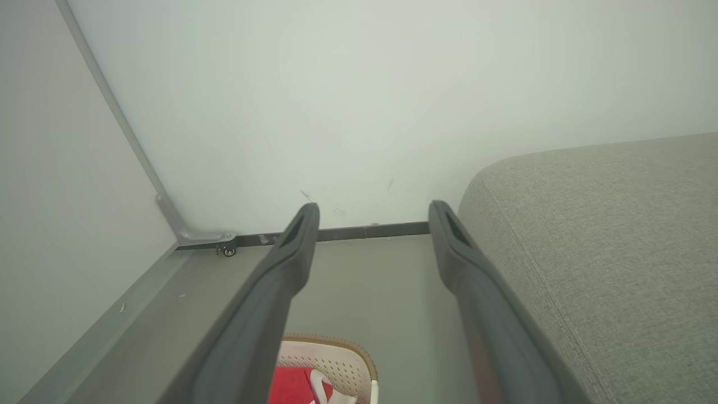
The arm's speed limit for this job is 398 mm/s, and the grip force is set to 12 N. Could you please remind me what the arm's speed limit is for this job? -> The arm's speed limit is 398 mm/s.
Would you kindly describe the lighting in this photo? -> The lighting is soft and diffuse, with no harsh shadows.
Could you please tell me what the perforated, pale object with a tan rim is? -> A basket
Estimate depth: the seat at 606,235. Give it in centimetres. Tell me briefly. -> Looks like 26.8 centimeters.
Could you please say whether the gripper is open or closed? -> It is open
